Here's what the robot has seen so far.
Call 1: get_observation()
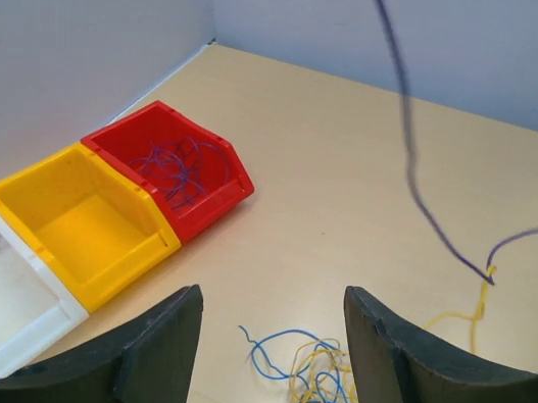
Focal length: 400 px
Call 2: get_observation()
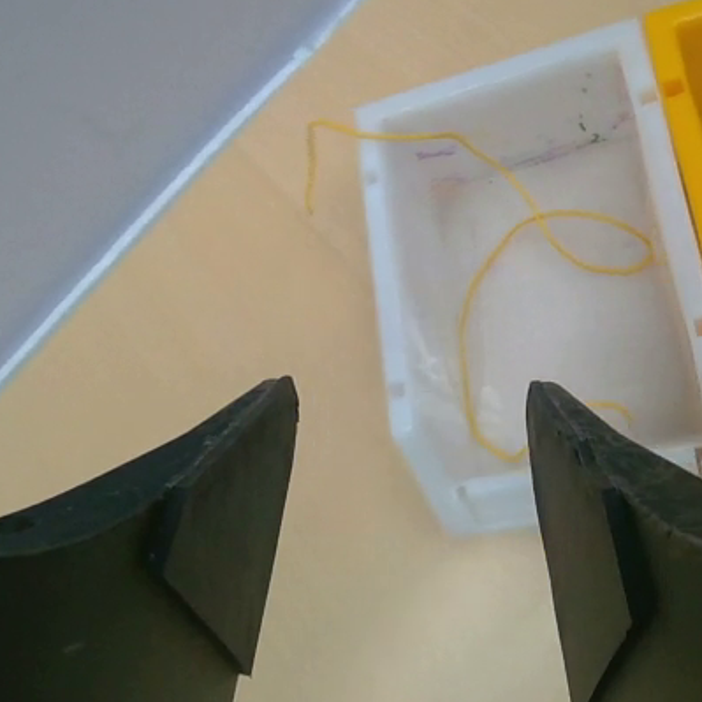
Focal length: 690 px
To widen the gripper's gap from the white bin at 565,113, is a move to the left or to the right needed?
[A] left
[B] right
[A] left
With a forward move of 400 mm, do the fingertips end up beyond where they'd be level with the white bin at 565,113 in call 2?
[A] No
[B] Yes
[B] Yes
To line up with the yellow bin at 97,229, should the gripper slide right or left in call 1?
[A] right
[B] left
[B] left
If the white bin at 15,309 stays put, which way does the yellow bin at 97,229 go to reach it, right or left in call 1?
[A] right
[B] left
[B] left
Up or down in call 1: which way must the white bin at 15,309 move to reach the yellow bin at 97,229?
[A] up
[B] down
[A] up
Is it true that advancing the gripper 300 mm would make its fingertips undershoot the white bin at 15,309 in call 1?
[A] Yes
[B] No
[B] No
